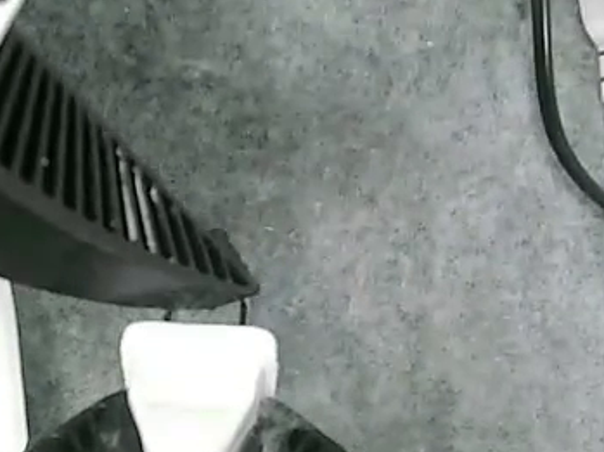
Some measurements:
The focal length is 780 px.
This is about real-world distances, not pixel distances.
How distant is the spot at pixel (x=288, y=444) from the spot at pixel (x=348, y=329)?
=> approximately 0.107 meters
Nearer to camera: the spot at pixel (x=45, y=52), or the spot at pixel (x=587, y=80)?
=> the spot at pixel (x=45, y=52)
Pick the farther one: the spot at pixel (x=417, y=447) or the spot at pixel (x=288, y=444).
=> the spot at pixel (x=417, y=447)
